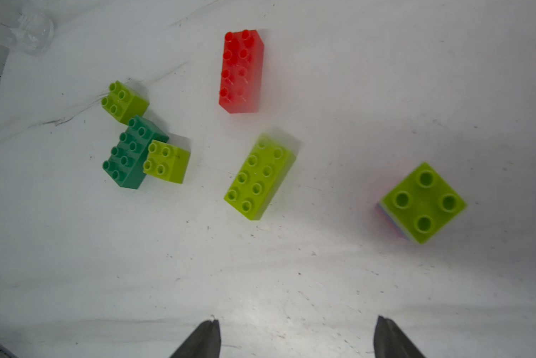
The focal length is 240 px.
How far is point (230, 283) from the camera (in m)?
0.220
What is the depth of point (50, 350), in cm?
26.5
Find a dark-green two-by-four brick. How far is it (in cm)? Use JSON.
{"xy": [132, 154], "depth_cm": 23.8}
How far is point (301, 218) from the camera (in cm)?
20.8
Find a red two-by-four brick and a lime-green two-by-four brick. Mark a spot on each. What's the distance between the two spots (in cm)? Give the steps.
Red two-by-four brick: pixel (241, 70), depth ~ 21.3 cm
Lime-green two-by-four brick: pixel (259, 175), depth ~ 20.0 cm
Difference in the image plane ~ 9.0 cm
Depth difference = 21.3 - 20.0 = 1.3 cm
Distance = sqrt(difference in the image plane**2 + depth difference**2) = sqrt(9.0**2 + 1.3**2) = 9.1 cm
